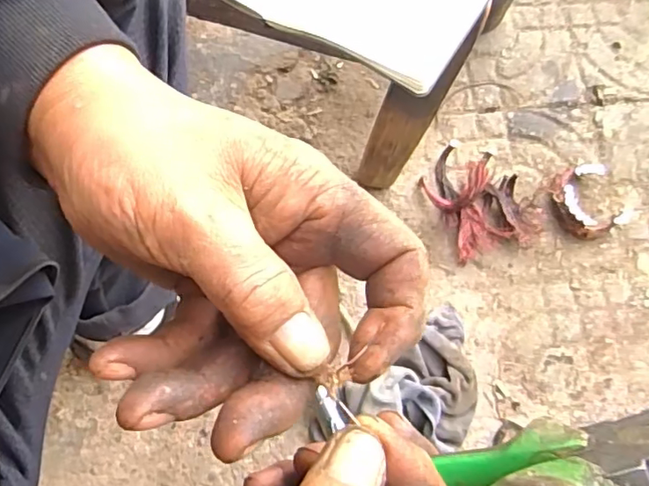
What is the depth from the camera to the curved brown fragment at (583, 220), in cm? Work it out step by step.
Edge pixels: (567, 169), (605, 234)
Actual size across the view ≈ 10.1 cm
Size in pixels = √((605 − 567)² + (234 − 169)²) = 75 px
Focal length ≈ 560 px
Depth = focal length × actual size / size in pixels = 560 × 10.1 / 75 = 75.4 cm
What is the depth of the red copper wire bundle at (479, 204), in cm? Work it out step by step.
Edge pixels: (449, 143), (501, 242)
Actual size across the view ≈ 15.0 cm
Size in pixels = √((501 − 449)² + (242 − 143)²) = 112 px
Depth = focal length × actual size / size in pixels = 560 × 15.0 / 112 = 75.0 cm
